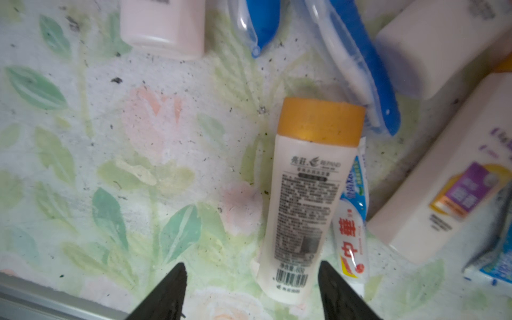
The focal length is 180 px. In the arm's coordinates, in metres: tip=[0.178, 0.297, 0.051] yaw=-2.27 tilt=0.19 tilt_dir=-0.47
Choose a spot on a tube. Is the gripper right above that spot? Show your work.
Tube: at (350, 238)
Where the gripper would land: (254, 224)
Gap right in the picture ≈ 0.063 m
Gap up in the picture ≈ 0.003 m
Picture right, in the arm's axes = (cos(yaw), sin(yaw)) = (cos(-2.27), sin(-2.27)) = (-0.644, -0.765)
Picture up, in the arm's axes = (-sin(yaw), cos(yaw)) = (0.765, -0.644)
Move = gap right × picture right + gap up × picture up = 0.063 × (-0.644, -0.765) + 0.003 × (0.765, -0.644) = (-0.038, -0.050) m
Goal = tip + move = (0.178, 0.297) + (-0.038, -0.050) = (0.140, 0.247) m
Distance to move = √((-0.038)² + (-0.050)²) = 0.063 m
Lined up (within 0.02 m)? 0.063 ≥ 0.02, so no
